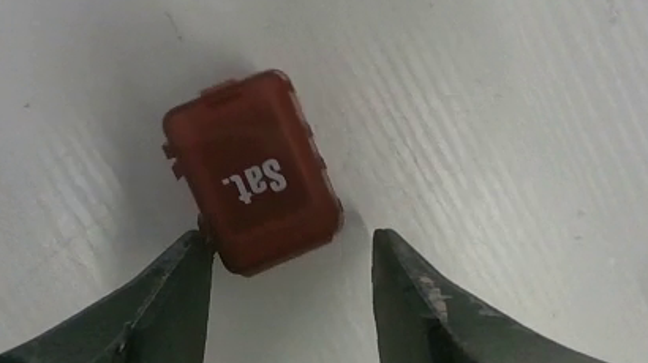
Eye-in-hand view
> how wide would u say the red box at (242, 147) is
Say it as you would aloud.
one inch
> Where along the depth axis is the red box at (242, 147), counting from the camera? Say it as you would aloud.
five inches
